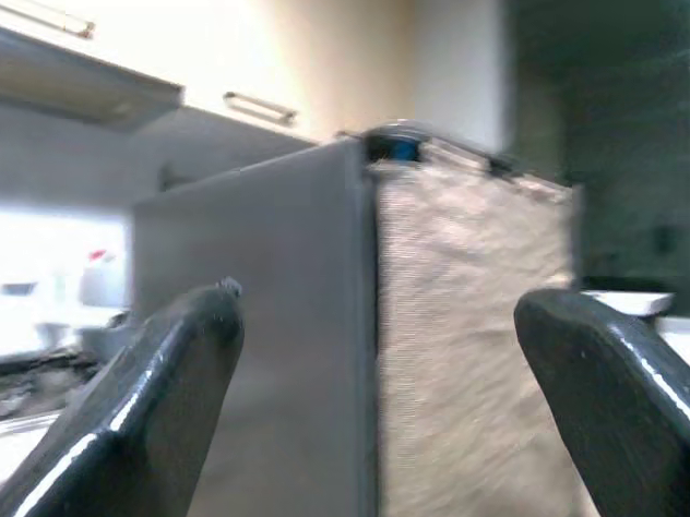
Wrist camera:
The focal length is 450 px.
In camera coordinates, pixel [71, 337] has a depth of 819 millimetres.
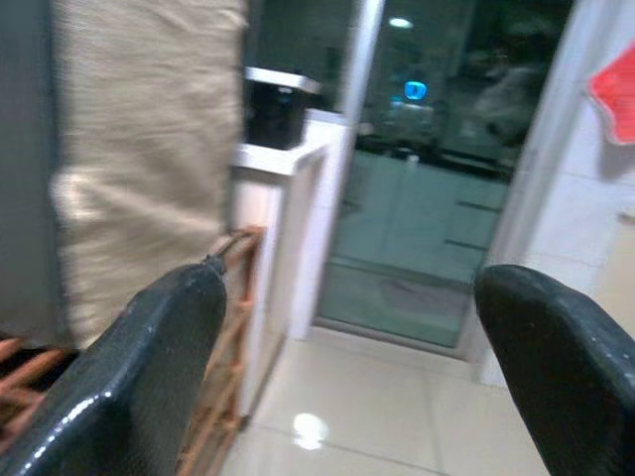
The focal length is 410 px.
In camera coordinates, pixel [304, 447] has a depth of 1027 millimetres.
